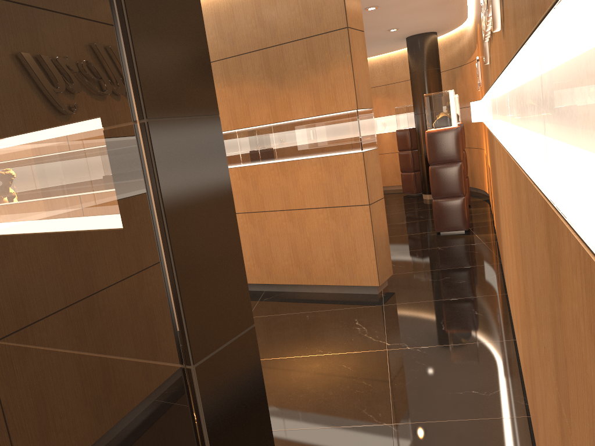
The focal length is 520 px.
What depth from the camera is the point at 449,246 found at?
6.71 m

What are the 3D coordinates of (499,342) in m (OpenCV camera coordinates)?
(1.48, 0.88, 3.76)

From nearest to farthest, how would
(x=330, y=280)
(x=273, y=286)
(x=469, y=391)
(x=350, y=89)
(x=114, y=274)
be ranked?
(x=114, y=274) < (x=469, y=391) < (x=350, y=89) < (x=330, y=280) < (x=273, y=286)

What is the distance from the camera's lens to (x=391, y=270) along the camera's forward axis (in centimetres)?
545

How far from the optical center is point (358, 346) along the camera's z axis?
4061 millimetres

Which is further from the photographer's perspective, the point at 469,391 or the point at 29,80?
the point at 469,391

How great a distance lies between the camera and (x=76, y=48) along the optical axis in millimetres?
1465

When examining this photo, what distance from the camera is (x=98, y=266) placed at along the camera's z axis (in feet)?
4.85

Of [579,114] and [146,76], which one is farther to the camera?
[146,76]

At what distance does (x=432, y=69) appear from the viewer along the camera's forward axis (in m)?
10.2

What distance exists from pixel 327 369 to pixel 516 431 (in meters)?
1.39

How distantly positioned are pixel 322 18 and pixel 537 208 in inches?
153

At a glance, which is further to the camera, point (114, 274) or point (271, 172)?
point (271, 172)

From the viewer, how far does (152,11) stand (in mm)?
1747

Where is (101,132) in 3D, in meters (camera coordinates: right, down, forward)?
(-0.58, -0.27, 1.53)

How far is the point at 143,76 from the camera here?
5.57 ft

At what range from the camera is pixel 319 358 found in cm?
394

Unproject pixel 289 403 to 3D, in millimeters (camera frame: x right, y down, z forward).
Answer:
(-55, 1173, 3340)

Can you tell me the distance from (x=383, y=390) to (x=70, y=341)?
2.42 meters

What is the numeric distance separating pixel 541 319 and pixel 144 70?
1513 mm

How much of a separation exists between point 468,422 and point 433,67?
8.67 metres

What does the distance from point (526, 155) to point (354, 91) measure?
3.28 meters

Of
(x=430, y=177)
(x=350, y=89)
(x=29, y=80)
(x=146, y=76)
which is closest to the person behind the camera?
(x=29, y=80)
